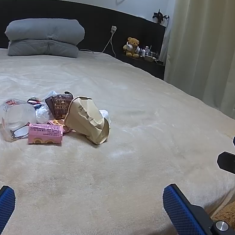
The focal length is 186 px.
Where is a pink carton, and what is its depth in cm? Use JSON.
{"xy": [46, 134], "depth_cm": 32.7}
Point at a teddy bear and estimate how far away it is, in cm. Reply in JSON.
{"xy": [132, 46], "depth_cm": 201.1}
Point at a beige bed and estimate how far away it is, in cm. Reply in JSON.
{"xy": [89, 177], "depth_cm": 29.5}
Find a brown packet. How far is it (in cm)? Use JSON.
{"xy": [60, 104], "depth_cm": 38.9}
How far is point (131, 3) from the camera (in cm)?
184.8
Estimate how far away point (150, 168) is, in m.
0.335
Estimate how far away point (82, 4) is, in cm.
167.6
